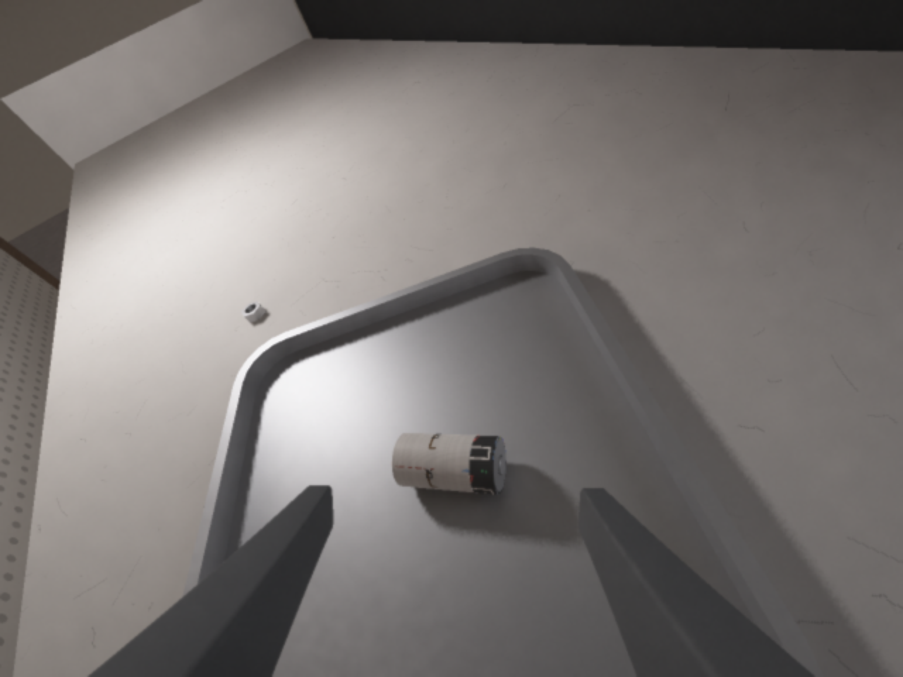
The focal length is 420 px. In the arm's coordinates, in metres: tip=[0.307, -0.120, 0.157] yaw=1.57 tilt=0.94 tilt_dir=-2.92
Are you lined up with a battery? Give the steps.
Battery: pixel (450, 461)
Going straight down, the gripper lands at: (512, 572)
Offset right in the image: about -0.020 m
Offset up in the image: about 0.041 m
Image right, in the arm's axes = (cos(yaw), sin(yaw)) = (cos(1.57), sin(1.57)) = (0.001, 1.000)
Image up, in the arm's axes = (-sin(yaw), cos(yaw)) = (-1.000, 0.001)
Move = offset right * image right + offset up * image up = -0.020 * (0.001, 1.000) + 0.041 * (-1.000, 0.001) = (-0.041, -0.020) m
Goal = tip + move = (0.307, -0.120) + (-0.041, -0.020) = (0.266, -0.140) m
Distance to move = sqrt((-0.041)^2 + (-0.020)^2) = 0.046 m
Lined up (within 0.02 m)? 0.046 >= 0.02, so no
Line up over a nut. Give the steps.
Nut: pixel (253, 312)
Going straight down, the gripper lands at: (512, 572)
Offset right in the image: about -0.204 m
Offset up in the image: about 0.207 m
Image right, in the arm's axes = (cos(yaw), sin(yaw)) = (cos(1.57), sin(1.57)) = (0.001, 1.000)
Image up, in the arm's axes = (-sin(yaw), cos(yaw)) = (-1.000, 0.001)
Move = offset right * image right + offset up * image up = -0.204 * (0.001, 1.000) + 0.207 * (-1.000, 0.001) = (-0.207, -0.204) m
Goal = tip + move = (0.307, -0.120) + (-0.207, -0.204) = (0.100, -0.324) m
Distance to move = sqrt((-0.207)^2 + (-0.204)^2) = 0.291 m
Already lined up (within 0.02 m)? 0.291 >= 0.02, so no
